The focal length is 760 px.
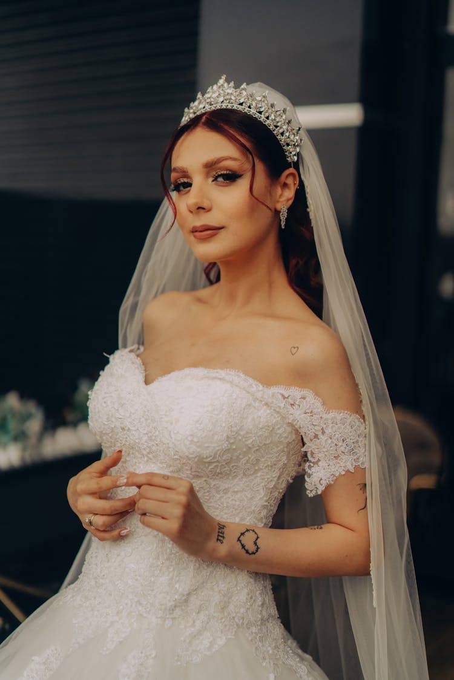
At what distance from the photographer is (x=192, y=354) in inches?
73.9

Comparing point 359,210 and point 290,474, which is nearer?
point 290,474

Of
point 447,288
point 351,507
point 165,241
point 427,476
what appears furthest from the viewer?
point 447,288

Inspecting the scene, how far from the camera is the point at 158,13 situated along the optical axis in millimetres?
4656

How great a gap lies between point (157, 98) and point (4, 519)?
2723 mm

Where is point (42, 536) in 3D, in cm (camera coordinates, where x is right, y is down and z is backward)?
(-97, 104, -402)

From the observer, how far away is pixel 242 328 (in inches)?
71.8

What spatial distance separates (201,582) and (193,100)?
365 centimetres

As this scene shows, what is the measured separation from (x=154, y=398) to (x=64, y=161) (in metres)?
3.65

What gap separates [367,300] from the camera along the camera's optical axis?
4.04m

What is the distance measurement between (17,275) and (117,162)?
38.8 inches

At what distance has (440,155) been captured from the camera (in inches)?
179

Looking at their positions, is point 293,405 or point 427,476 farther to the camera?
point 427,476

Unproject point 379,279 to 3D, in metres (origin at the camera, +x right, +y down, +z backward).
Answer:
(0.84, -0.34, -4.20)

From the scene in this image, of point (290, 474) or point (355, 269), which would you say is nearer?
point (290, 474)

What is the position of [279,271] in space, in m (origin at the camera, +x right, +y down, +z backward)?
(0.13, -0.17, -1.89)

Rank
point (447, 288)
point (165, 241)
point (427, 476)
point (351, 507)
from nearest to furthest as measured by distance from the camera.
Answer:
point (351, 507) < point (165, 241) < point (427, 476) < point (447, 288)

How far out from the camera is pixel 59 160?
5.02m

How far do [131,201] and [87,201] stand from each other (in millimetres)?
311

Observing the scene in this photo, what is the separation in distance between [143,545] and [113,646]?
22 centimetres

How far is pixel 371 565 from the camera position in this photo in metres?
1.65

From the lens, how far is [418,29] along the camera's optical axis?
14.2ft

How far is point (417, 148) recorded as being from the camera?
442 cm
